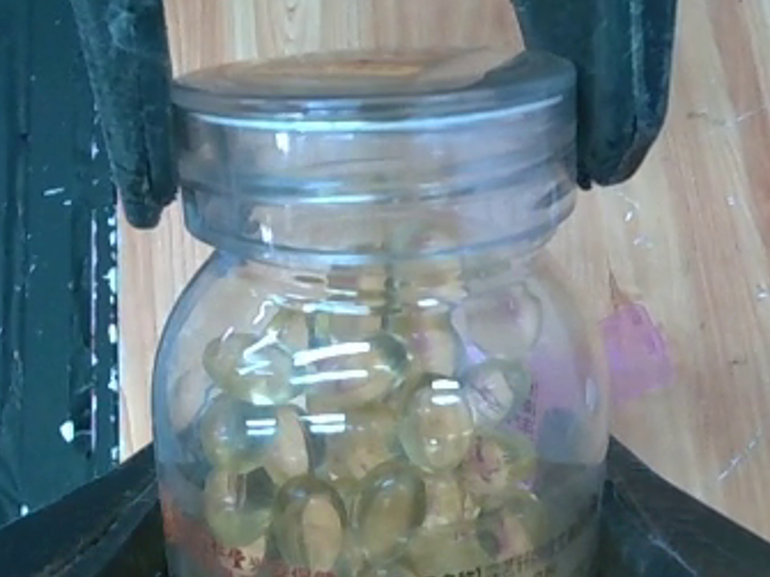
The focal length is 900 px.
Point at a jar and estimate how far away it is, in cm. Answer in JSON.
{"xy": [380, 378], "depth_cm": 7.9}
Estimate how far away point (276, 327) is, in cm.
8.2
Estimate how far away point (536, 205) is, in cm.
8.3
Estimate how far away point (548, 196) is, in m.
0.085
